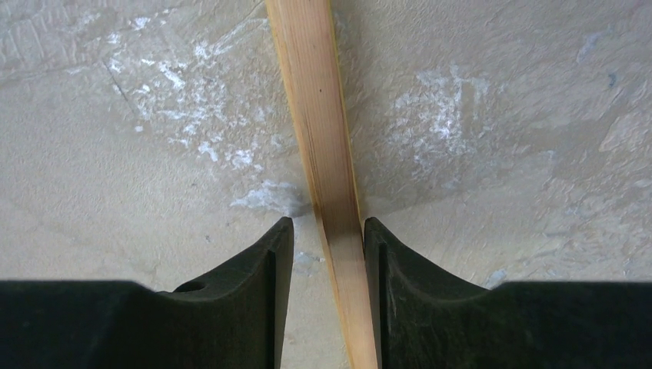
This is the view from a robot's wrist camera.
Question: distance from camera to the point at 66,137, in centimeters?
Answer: 13.5cm

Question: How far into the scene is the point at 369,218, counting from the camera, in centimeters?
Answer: 14.3cm

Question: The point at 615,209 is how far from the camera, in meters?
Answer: 0.154m

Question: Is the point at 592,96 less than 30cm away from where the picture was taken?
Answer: yes

